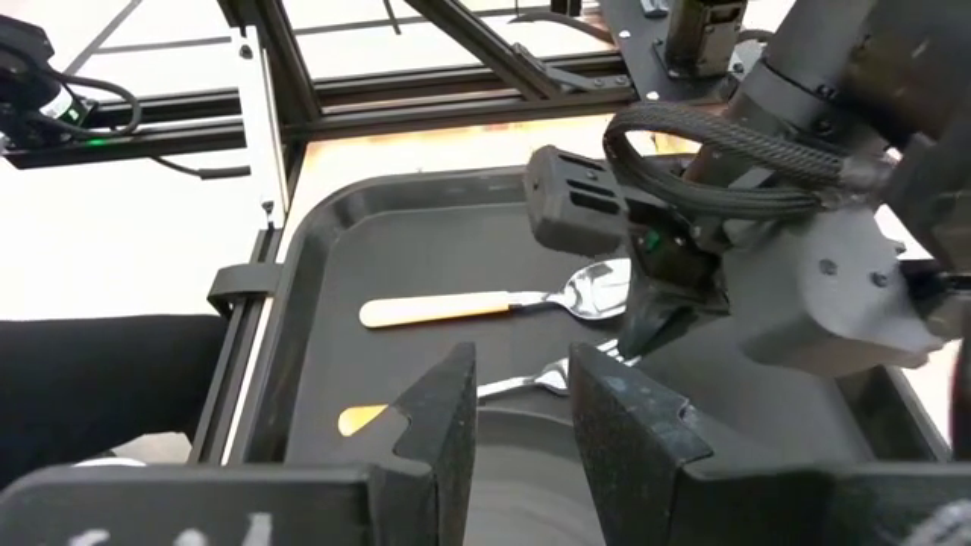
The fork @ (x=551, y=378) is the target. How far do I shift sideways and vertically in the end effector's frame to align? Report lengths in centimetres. The sideways and vertical offset from the gripper's axis to the fork @ (x=551, y=378) is 2.9 centimetres to the right and 10.1 centimetres down.
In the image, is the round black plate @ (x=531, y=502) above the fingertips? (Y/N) N.
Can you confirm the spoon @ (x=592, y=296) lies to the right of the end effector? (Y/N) Y
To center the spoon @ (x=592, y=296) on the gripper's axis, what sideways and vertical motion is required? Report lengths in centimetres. It's 6.0 centimetres to the right and 6.8 centimetres down in the gripper's frame.
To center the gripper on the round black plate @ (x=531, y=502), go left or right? Right for the round black plate @ (x=531, y=502).
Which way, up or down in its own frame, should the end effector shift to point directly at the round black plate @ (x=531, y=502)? Move the gripper down.
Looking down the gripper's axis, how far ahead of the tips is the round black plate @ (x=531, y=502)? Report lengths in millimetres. 91 millimetres from the fingertips.
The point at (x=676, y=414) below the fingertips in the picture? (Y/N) Y.
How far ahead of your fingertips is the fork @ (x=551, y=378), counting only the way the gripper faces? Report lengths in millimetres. 151 millimetres ahead.
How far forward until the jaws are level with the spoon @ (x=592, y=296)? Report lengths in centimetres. I'd say 19.5 centimetres.
